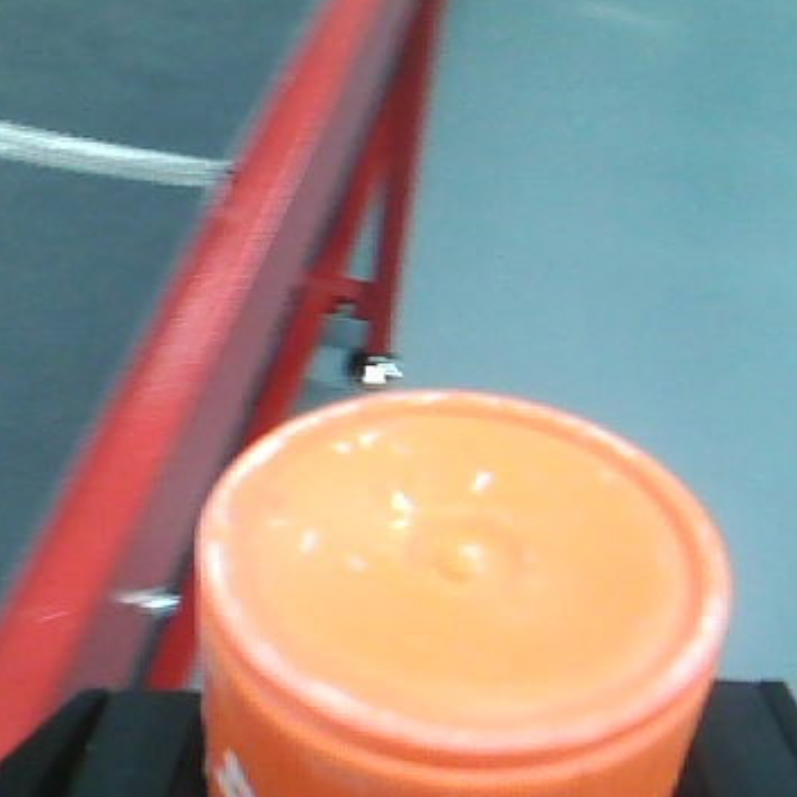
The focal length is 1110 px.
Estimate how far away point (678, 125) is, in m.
2.168
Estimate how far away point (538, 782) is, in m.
0.086
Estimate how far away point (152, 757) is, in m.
0.104
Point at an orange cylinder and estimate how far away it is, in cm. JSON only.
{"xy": [463, 545], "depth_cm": 10.0}
